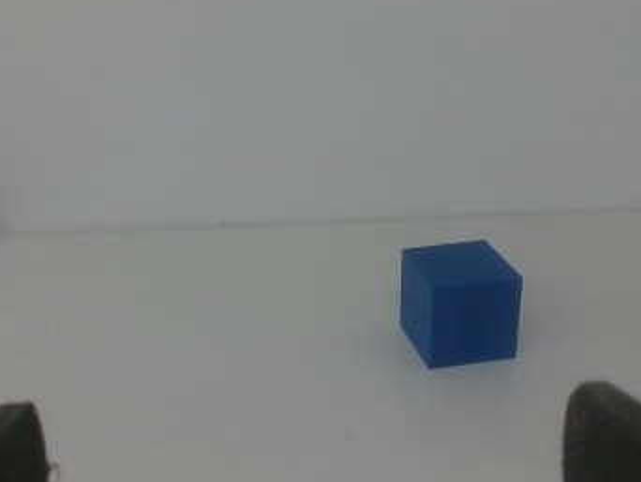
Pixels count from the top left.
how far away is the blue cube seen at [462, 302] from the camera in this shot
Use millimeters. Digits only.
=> 449
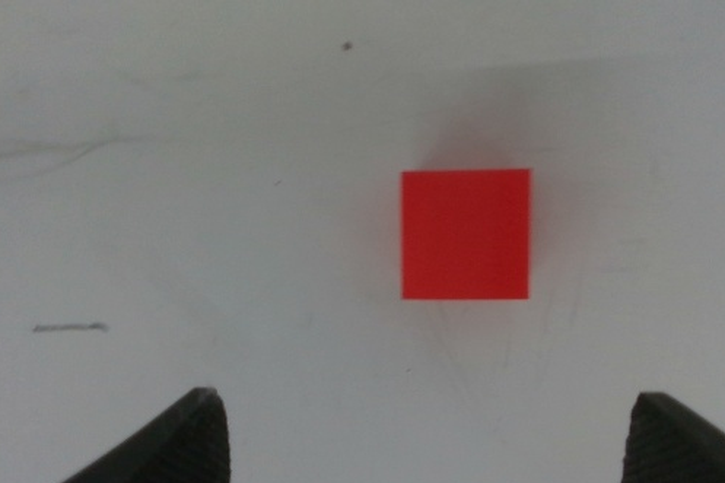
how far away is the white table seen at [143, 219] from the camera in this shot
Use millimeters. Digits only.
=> 316
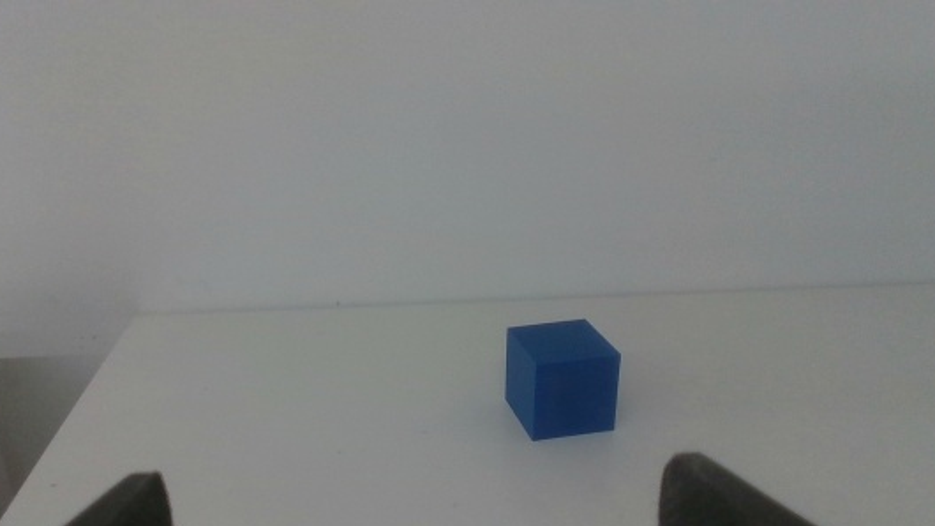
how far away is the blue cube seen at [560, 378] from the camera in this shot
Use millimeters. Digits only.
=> 449
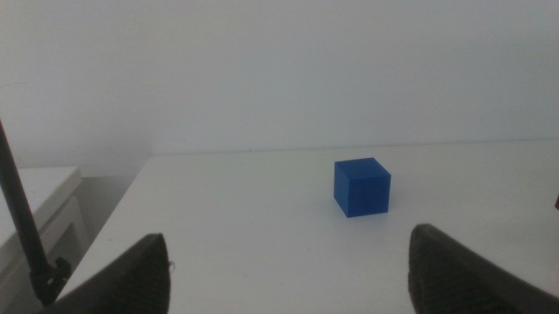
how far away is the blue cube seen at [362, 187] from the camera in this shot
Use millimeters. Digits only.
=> 448
